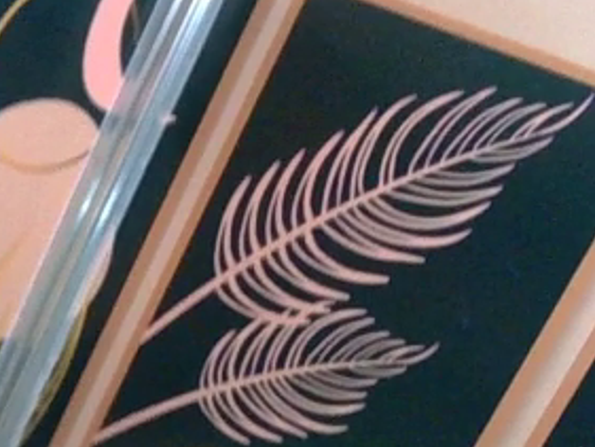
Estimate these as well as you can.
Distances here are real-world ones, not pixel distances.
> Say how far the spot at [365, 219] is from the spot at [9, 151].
308mm
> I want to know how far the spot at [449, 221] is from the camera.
698mm
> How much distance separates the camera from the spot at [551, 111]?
677mm
